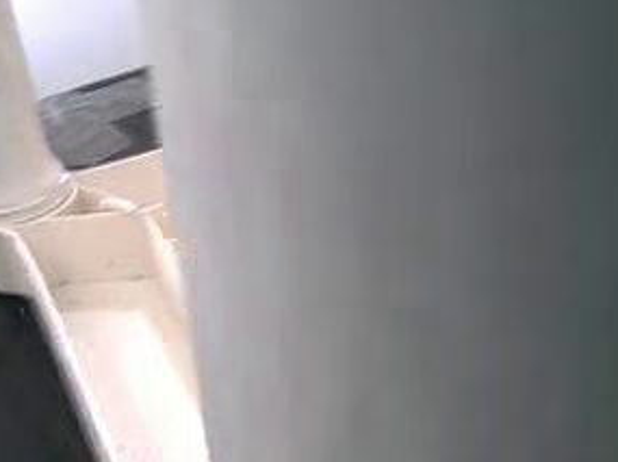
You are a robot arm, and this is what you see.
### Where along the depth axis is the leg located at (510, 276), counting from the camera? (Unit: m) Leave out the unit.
0.063

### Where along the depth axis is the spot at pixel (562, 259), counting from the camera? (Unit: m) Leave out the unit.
0.062

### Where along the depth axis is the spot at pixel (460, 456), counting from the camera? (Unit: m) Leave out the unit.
0.070

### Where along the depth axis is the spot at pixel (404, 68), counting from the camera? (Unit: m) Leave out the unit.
0.082

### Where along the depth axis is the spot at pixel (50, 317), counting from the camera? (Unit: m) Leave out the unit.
0.323

